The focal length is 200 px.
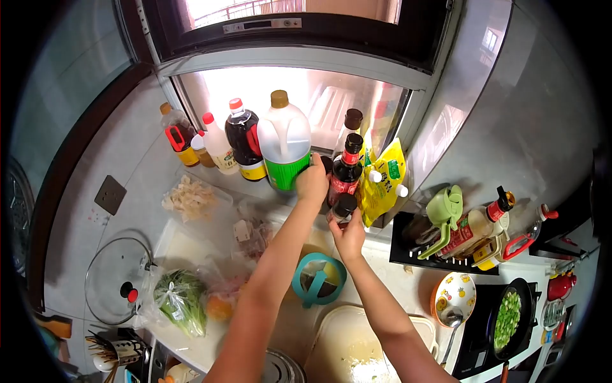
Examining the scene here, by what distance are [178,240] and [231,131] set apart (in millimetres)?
536

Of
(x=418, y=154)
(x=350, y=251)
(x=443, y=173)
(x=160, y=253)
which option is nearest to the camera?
(x=443, y=173)

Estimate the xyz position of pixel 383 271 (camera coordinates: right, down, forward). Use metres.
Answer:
(0.262, 0.266, 0.590)

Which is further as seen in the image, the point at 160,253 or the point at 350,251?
the point at 160,253

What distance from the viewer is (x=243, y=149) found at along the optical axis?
48.5 cm

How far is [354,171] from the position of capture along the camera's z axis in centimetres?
40.5

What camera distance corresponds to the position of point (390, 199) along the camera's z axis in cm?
39.6

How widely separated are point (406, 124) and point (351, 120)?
0.138 metres

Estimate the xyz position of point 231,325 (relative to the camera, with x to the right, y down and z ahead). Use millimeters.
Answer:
(-124, 220, 254)

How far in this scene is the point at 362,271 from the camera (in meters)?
0.388

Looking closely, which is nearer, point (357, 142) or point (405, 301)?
point (357, 142)

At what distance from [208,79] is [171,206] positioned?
214.1cm

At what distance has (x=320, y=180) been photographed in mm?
429

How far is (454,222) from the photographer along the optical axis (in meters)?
0.251

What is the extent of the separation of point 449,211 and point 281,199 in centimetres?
44.4

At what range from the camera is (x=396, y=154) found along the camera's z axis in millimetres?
404

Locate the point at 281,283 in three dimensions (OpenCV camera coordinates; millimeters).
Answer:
(-43, 158, 318)

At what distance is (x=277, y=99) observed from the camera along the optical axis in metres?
0.343

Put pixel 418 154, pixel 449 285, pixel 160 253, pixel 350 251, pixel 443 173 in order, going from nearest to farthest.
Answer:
1. pixel 443 173
2. pixel 418 154
3. pixel 350 251
4. pixel 449 285
5. pixel 160 253

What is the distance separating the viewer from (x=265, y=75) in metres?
1.918

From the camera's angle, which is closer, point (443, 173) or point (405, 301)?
point (443, 173)

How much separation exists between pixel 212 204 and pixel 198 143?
19.9cm

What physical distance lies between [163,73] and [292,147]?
1.586 ft
